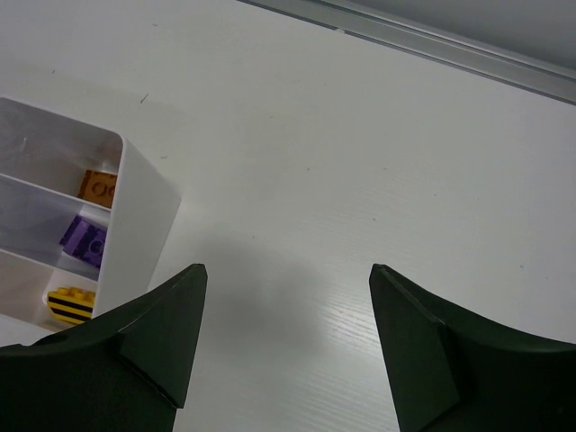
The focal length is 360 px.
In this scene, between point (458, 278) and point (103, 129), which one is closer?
point (103, 129)

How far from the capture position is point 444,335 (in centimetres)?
7.9

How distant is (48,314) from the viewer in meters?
0.302

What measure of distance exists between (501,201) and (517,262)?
6.3 centimetres

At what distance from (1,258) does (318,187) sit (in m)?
0.271

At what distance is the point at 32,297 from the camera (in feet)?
1.022

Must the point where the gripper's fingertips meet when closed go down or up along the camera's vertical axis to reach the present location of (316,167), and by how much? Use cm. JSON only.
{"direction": "up", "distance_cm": 7.5}

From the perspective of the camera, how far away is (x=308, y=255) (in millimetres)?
344

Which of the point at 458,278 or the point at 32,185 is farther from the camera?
the point at 458,278

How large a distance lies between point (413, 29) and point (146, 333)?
0.438 meters

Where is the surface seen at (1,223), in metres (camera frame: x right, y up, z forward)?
(-0.218, -0.002, 0.260)

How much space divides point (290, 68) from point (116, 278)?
0.899 feet

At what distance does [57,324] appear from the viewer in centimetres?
28.6

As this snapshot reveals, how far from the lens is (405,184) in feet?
1.183

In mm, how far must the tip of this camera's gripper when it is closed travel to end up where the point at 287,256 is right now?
195

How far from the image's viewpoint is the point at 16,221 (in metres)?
0.273

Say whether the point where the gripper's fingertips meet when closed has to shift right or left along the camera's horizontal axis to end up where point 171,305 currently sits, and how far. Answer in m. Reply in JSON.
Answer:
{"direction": "left", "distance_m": 0.034}

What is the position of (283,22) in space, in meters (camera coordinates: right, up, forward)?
(-0.013, 0.224, 0.397)

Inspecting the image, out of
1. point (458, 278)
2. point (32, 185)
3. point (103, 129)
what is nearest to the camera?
point (103, 129)

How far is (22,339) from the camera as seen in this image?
32.3 centimetres

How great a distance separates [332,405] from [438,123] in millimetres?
300

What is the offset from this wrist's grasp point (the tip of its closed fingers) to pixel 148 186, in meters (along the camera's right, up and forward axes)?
(-0.110, 0.047, 0.123)

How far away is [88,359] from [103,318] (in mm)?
29

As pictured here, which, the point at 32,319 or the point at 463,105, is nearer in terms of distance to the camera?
the point at 32,319

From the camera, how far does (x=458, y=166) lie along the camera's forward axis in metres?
0.365

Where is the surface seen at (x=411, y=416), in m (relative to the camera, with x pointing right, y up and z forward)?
(0.033, -0.056, 0.100)

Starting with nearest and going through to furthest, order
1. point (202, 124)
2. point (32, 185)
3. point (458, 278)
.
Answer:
point (32, 185)
point (458, 278)
point (202, 124)
